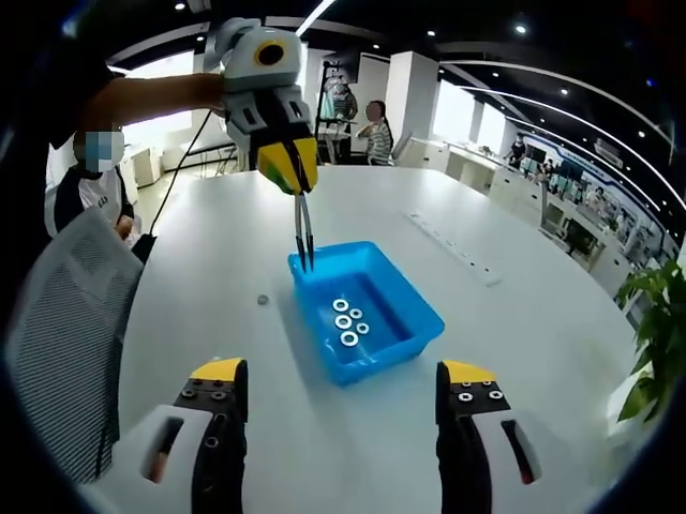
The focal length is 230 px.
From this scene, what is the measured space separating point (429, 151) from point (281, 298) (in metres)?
3.70

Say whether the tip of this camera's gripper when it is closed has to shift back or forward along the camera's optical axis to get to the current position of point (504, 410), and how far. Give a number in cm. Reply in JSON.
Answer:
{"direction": "back", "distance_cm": 5.0}

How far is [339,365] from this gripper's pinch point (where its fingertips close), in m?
0.05

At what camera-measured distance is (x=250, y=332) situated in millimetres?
236

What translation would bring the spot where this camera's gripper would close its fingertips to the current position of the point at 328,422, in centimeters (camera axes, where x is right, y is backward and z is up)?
(-1.9, -4.2, -8.4)

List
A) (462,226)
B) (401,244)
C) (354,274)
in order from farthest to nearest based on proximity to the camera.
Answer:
(462,226) > (401,244) > (354,274)

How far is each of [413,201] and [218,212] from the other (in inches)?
20.71

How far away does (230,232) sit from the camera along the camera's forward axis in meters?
0.40

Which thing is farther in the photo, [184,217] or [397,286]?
[184,217]

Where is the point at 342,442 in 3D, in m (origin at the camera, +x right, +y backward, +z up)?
(-0.002, -0.152, -0.159)

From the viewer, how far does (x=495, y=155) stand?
14.435 feet

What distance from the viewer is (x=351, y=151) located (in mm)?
2388

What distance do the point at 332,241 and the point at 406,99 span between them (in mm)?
4287

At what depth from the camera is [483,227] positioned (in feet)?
1.84

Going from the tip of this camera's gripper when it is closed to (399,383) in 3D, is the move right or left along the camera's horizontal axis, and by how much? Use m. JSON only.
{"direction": "right", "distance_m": 0.052}

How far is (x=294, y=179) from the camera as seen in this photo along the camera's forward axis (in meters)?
0.16

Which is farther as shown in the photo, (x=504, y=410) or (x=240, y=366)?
(x=240, y=366)

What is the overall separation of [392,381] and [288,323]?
0.14 m

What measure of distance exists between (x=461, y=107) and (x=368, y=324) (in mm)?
5966

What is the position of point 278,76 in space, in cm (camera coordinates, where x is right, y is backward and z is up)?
(-6.4, -15.6, 17.8)

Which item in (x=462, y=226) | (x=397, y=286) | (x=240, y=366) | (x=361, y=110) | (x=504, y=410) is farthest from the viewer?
(x=361, y=110)

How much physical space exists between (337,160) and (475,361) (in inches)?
96.52

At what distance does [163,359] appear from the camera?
0.586 ft

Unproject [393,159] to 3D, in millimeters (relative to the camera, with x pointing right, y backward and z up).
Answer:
(522, -2197, 1092)

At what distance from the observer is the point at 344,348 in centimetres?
23.3

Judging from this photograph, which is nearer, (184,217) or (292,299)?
(292,299)

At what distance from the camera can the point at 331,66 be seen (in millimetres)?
1434
